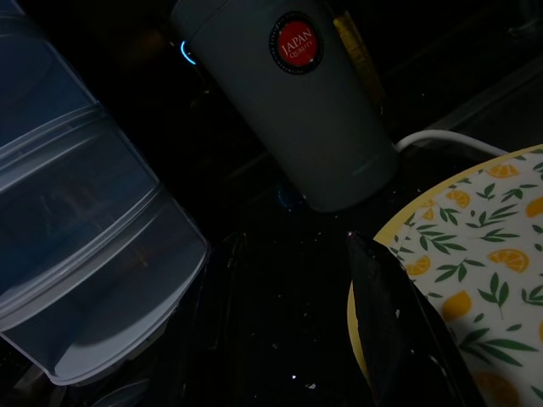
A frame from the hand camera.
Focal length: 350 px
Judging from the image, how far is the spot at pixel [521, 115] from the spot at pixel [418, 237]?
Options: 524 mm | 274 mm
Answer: 274 mm
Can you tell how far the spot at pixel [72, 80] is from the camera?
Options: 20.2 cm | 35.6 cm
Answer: 35.6 cm
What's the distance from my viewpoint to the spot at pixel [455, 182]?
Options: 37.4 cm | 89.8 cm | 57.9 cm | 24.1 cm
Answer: 24.1 cm
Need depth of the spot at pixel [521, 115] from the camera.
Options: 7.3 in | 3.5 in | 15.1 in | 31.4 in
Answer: 15.1 in
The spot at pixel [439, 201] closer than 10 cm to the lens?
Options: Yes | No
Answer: No
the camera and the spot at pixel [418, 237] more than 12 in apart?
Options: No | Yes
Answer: No
